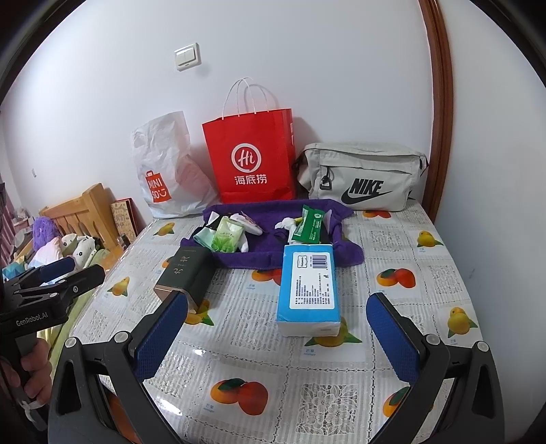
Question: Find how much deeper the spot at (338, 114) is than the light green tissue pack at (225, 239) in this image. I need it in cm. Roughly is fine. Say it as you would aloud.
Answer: ten centimetres

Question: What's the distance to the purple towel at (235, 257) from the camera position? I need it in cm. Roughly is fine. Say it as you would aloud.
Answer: forty-two centimetres

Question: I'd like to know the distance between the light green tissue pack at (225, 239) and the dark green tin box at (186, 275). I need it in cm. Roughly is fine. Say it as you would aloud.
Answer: thirteen centimetres

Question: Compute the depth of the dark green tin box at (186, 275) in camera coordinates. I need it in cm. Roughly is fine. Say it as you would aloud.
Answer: thirty-five centimetres

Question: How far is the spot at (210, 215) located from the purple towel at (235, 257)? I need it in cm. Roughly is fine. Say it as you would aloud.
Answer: fifteen centimetres

